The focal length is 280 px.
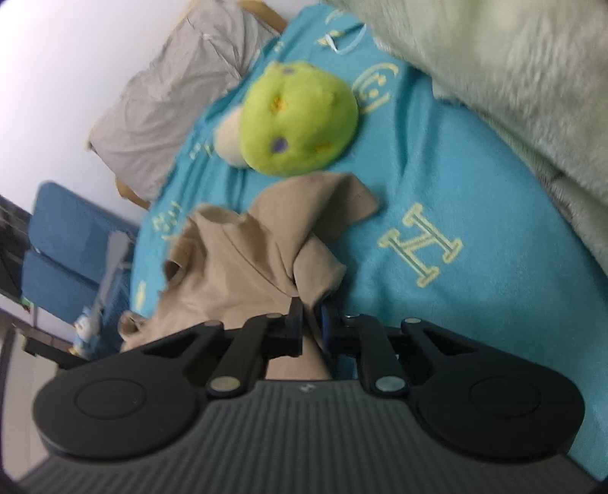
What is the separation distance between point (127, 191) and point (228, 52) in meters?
0.608

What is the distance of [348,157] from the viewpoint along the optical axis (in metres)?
0.254

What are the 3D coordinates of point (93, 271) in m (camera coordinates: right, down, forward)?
(-1.041, 0.166, 1.069)

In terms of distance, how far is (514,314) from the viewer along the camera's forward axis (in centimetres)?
11.1

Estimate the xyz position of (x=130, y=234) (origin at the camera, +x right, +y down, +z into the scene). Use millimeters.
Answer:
(-743, -10, 1012)

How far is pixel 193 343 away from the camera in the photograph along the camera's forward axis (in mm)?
74

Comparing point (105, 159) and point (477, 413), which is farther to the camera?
point (105, 159)

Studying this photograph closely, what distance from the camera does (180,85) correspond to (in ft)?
2.176

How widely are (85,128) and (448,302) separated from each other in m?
1.217

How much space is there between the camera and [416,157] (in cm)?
19.0

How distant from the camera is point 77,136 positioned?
2.547 feet

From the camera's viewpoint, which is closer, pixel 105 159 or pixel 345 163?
pixel 345 163

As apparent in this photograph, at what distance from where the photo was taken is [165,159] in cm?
75.3

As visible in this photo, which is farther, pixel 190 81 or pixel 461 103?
pixel 190 81

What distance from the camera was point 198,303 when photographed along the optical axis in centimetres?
22.3

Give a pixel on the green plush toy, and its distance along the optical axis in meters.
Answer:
(300, 118), 0.230 meters

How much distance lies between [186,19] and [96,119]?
1.643 feet

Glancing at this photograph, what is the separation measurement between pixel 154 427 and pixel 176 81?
861 millimetres
